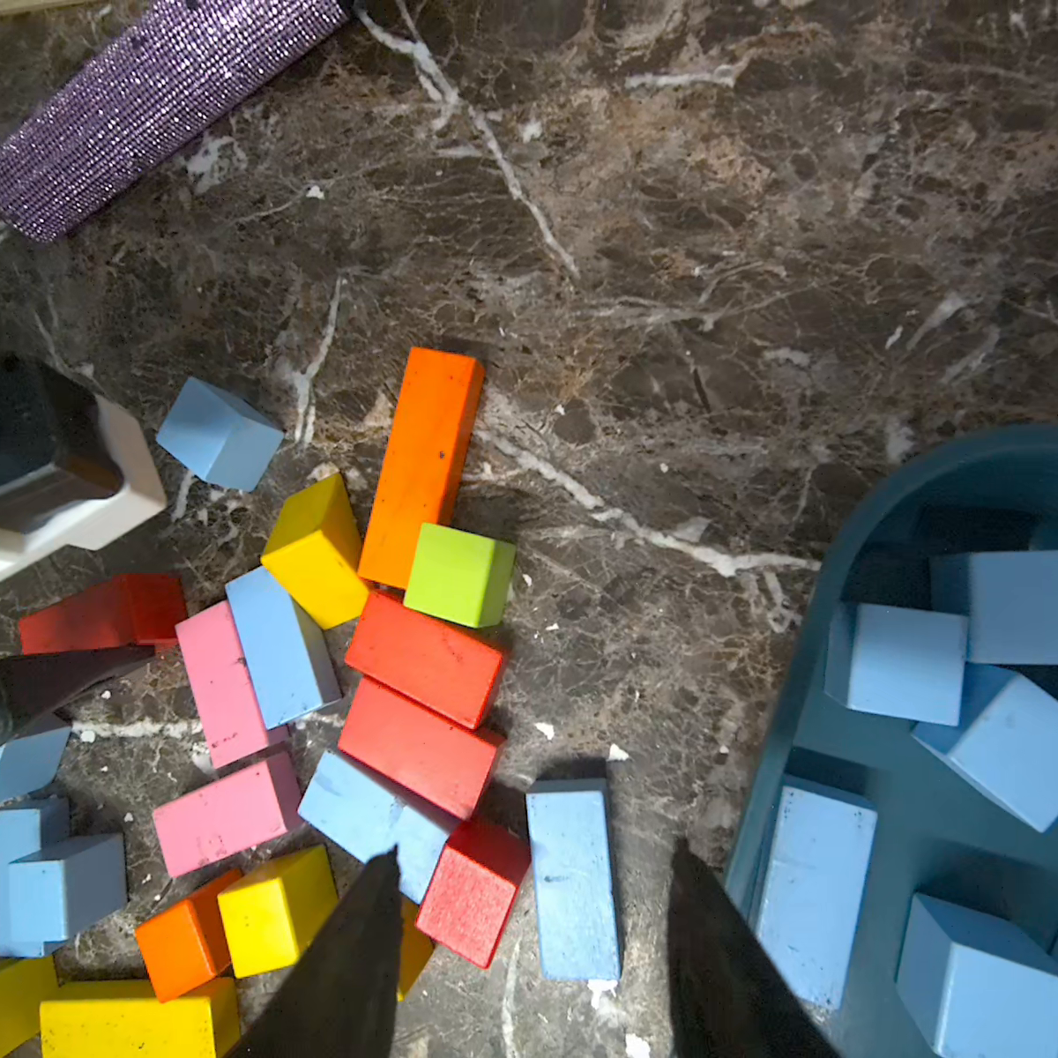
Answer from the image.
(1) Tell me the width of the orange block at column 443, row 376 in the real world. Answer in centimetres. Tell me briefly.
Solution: About 3.1 cm across.
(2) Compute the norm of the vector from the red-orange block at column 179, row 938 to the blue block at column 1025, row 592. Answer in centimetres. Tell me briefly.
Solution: approx 31.3 cm
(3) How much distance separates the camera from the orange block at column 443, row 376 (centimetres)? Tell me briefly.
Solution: Roughly 23.4 cm from the viewpoint.
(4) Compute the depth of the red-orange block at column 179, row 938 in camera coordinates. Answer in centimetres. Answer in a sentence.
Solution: The red-orange block at column 179, row 938 sits about 23.0 cm away.
